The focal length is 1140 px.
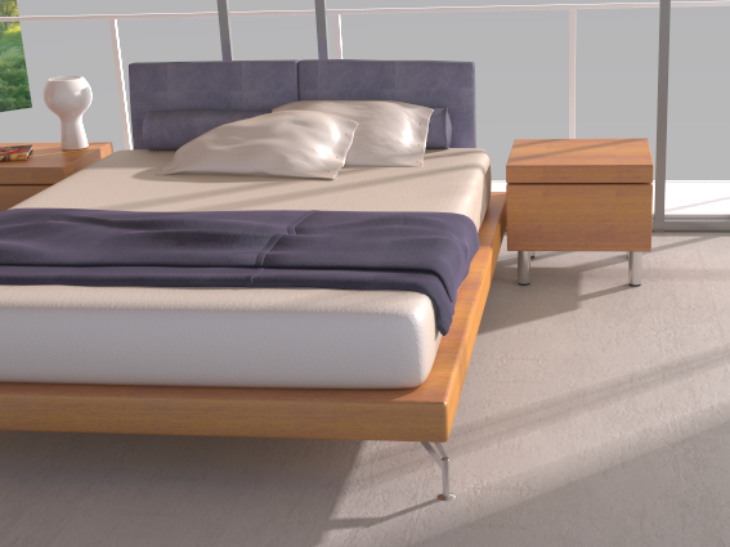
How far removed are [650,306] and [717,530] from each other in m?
1.80

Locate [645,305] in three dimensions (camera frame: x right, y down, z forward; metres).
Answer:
(1.19, 0.14, 4.77)

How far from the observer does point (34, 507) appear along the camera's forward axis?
3.44 m

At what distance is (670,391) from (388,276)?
117 cm

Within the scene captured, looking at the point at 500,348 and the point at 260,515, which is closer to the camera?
the point at 260,515

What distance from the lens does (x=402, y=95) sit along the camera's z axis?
537 cm

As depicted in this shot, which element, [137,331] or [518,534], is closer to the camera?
[518,534]

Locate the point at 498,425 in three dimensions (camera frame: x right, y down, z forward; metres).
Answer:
(0.45, 0.50, 3.77)

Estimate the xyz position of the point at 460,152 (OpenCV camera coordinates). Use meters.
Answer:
(0.43, -0.55, 5.16)

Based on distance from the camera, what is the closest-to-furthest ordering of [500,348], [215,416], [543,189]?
1. [215,416]
2. [500,348]
3. [543,189]

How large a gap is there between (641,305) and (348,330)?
76.1 inches

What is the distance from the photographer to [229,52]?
19.4 feet

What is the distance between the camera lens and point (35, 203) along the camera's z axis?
464cm

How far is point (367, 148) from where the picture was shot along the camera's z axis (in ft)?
16.4

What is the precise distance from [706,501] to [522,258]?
2.00 meters

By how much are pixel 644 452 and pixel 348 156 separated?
2.06 metres

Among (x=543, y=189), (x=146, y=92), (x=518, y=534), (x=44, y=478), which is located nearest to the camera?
(x=518, y=534)

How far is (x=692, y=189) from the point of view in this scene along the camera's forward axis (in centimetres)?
627

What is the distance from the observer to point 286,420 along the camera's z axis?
3.34m

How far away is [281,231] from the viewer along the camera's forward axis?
3.95m

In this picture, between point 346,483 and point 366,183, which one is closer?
point 346,483

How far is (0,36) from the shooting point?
2444 centimetres

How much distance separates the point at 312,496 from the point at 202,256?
2.80ft
